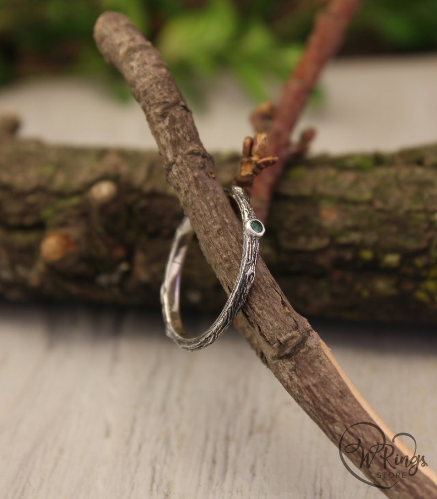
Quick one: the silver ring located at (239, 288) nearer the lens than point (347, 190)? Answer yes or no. Yes
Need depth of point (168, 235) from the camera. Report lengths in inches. 4.9 in
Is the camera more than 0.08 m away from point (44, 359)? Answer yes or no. Yes
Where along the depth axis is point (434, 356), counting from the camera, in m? 0.125 m
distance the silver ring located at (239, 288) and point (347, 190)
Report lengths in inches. 1.4 in
